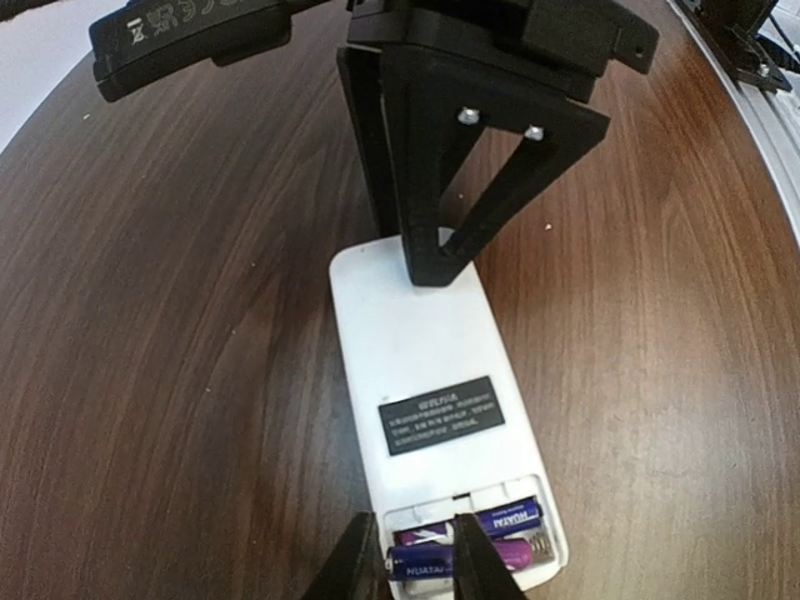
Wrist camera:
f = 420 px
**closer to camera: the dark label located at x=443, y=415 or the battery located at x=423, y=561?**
The battery.

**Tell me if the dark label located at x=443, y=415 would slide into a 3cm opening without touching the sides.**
Yes.

